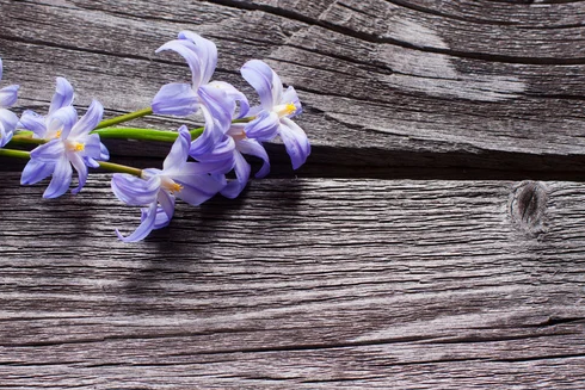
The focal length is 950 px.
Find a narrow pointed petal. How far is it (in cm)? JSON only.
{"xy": [203, 54], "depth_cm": 32.9}
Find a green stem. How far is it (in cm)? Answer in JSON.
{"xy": [124, 118], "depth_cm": 34.0}
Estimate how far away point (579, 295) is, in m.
0.368
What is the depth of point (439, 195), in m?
0.376
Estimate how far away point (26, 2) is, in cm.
38.4
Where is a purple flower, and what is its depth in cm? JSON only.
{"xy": [199, 90], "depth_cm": 32.6}
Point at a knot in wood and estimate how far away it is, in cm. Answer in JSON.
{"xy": [529, 206], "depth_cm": 37.4}
